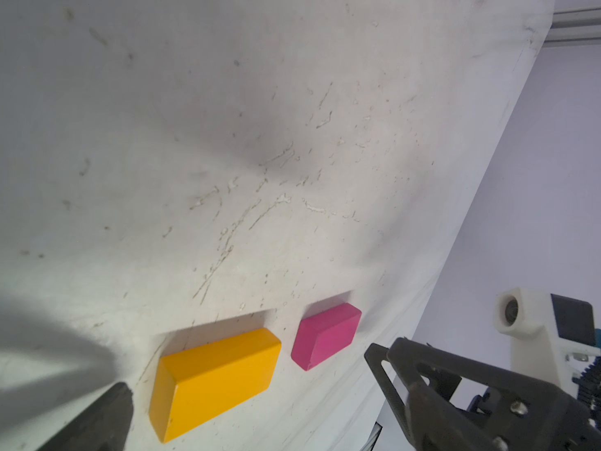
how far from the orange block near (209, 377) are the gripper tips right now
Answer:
3.1 cm
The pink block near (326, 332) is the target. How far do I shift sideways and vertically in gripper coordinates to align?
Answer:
right by 3.5 cm, down by 4.2 cm
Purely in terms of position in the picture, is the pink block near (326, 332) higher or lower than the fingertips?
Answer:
higher
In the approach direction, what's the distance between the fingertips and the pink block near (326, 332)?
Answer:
7.4 cm
